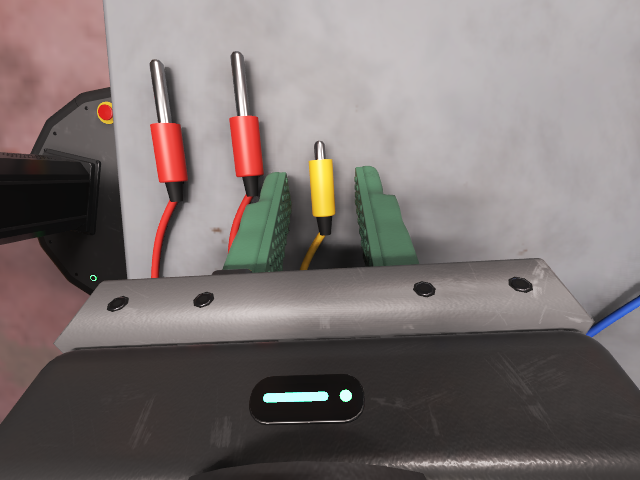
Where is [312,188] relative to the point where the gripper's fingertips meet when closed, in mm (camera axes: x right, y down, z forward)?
(-5, 1, -2)

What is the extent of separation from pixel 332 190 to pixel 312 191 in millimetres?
10

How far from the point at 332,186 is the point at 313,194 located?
1.0cm

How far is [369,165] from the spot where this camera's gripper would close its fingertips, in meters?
0.028

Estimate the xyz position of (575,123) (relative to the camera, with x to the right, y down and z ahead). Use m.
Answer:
(0.126, -0.057, 0.157)

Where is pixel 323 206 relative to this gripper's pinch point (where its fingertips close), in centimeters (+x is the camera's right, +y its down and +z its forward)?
(0.1, 1.0, -0.3)

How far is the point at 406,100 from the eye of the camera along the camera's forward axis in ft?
0.521

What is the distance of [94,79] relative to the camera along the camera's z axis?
0.948 meters

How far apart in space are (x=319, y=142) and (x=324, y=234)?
0.046m

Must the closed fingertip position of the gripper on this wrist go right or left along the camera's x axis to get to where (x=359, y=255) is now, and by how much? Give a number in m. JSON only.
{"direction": "right", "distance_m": 0.021}

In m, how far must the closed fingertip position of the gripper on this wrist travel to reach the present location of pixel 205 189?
0.064

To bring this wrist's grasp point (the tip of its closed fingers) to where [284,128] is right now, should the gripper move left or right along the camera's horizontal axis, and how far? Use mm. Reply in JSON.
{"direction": "left", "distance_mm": 19}

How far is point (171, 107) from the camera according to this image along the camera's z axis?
165 mm

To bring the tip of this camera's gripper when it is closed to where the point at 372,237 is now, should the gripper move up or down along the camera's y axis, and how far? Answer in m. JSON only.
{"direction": "down", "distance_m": 0.026}

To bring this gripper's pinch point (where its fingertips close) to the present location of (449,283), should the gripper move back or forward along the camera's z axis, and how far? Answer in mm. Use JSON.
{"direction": "back", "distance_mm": 90}

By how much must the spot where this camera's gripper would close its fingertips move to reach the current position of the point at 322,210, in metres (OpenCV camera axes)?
(0.000, 0.012, -0.002)

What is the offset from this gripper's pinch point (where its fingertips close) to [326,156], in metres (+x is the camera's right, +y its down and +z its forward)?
(0.002, -0.017, 0.004)

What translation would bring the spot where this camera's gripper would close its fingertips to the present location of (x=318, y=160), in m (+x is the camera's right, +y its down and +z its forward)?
(-0.002, -0.012, -0.007)

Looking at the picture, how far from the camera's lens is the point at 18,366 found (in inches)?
45.63

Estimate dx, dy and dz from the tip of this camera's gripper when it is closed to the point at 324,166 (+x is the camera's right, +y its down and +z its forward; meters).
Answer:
(0.001, -0.009, -0.006)
